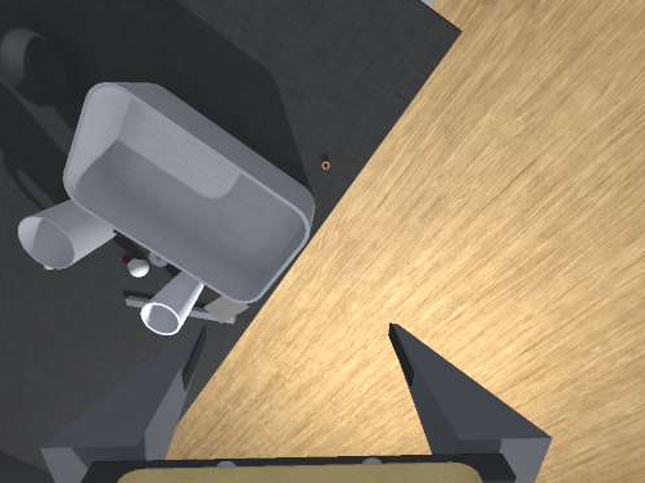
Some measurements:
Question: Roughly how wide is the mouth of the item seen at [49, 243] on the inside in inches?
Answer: 3.1 inches

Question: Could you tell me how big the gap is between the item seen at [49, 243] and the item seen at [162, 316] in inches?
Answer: 4.5 inches

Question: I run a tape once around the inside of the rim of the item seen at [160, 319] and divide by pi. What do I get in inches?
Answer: 2.1 inches

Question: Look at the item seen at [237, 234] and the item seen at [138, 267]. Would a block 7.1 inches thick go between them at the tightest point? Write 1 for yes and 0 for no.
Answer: 0

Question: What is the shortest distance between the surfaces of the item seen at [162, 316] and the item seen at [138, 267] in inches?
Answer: 1.8 inches

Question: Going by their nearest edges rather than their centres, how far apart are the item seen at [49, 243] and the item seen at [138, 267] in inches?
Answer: 1.3 inches

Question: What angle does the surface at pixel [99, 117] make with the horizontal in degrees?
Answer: 90 deg

